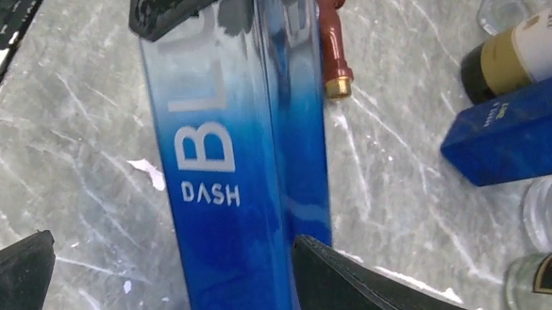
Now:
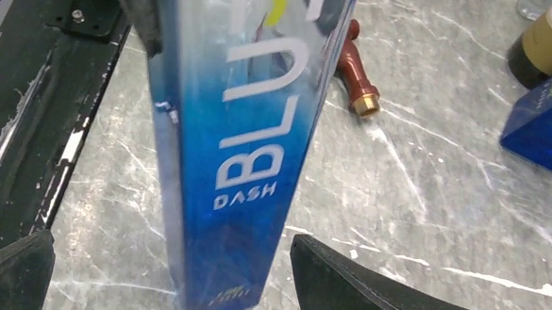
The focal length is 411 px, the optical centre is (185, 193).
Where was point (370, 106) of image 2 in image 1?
[343, 90]
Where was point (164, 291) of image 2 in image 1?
[96, 268]
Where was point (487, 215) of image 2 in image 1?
[418, 219]
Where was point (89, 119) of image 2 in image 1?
[18, 34]
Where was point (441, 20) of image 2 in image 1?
[415, 10]
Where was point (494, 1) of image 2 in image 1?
[462, 3]
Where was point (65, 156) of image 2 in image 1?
out of view
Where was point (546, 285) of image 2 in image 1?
[449, 288]
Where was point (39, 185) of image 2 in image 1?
out of view
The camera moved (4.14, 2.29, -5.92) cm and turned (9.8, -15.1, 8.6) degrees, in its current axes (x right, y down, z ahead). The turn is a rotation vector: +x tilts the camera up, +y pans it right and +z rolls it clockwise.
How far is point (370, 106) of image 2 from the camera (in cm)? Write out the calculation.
Same point in image 1: (343, 90)
Lens distortion: small
Without the rotation = (343, 90) rotated by (-9.8, 15.1, -8.6) degrees = (461, 120)
Disparity in x = 461 - 370 = 91 px
Pixels from centre = 461 - 185 = 276 px
Depth = (focal length * move right - pixels from centre * move ahead) / disparity = (411 * 4.14 - 276 * (-5.92)) / 91 = (1701.54 - (-1633.92)) / 91 = 3335.46 / 91 = 36.7 cm
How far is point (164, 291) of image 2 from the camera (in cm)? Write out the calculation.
Same point in image 1: (96, 268)
Lens distortion: small
Without the rotation = (96, 268) rotated by (-9.8, 15.1, -8.6) degrees = (222, 347)
Disparity in x = 222 - 164 = 58 px
Pixels from centre = 222 - 185 = 37 px
Depth = (focal length * move right - pixels from centre * move ahead) / disparity = (411 * 4.14 - 37 * (-5.92)) / 58 = (1701.54 - (-219.04)) / 58 = 1920.58 / 58 = 33.1 cm
